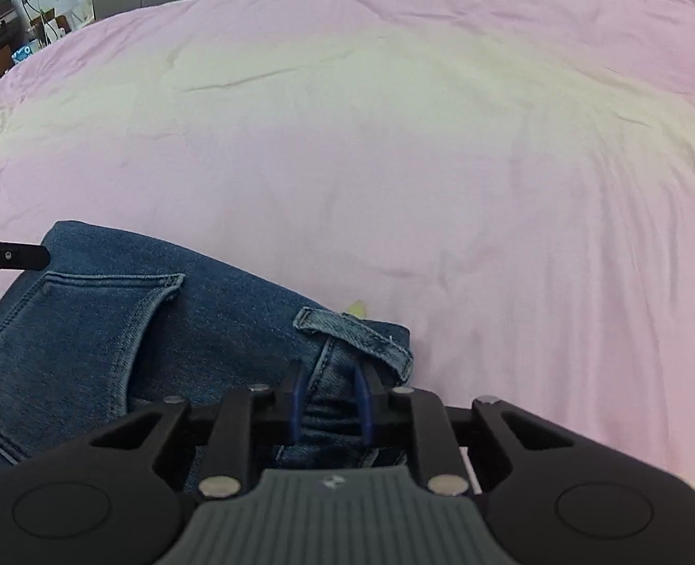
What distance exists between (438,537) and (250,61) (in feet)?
1.647

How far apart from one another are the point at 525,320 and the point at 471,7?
0.468 meters

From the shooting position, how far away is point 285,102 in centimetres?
35.5

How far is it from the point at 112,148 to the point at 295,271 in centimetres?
28.9

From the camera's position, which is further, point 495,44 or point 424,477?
point 495,44

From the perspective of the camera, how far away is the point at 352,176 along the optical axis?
0.295 m

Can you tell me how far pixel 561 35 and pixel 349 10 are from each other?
30.6 centimetres

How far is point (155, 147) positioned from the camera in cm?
34.4

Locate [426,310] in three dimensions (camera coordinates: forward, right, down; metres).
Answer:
(0.233, 0.049, 0.017)

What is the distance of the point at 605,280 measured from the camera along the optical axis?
0.225 m

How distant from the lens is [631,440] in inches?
6.67

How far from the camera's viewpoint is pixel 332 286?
0.247m

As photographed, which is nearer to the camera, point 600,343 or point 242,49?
point 600,343

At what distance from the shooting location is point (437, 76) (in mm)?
357

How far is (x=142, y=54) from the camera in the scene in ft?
1.601

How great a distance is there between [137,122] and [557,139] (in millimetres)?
448

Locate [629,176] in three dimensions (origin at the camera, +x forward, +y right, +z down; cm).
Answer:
(26.9, 25.3, -9.5)

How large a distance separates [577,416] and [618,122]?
316 millimetres

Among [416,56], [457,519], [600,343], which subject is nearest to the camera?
[457,519]

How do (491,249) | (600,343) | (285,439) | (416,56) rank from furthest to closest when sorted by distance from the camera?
(416,56) → (491,249) → (600,343) → (285,439)

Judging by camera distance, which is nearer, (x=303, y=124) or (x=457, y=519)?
(x=457, y=519)

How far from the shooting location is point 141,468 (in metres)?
0.057

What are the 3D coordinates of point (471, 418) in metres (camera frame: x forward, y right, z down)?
(0.090, 0.032, 0.034)
